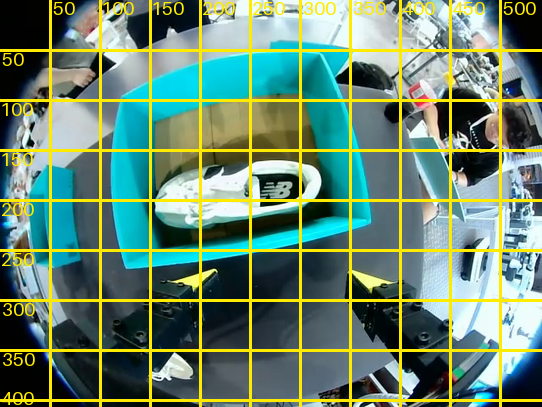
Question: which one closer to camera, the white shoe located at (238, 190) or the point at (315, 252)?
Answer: The nearer one is the white shoe located at (238, 190).

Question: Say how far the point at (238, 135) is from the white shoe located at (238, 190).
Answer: Roughly 0.160 m in a straight line.

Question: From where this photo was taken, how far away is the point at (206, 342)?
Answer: Approximately 0.326 m.

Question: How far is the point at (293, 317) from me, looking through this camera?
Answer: Estimated at 0.356 m.

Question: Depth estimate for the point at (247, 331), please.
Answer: Around 0.341 m.

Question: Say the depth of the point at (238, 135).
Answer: Roughly 0.334 m.

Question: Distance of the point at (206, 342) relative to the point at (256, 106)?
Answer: About 0.575 m.

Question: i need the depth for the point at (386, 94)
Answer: Looks like 0.397 m.

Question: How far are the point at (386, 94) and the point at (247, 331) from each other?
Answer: I get 0.759 m.

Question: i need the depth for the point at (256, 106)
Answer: 0.338 m.

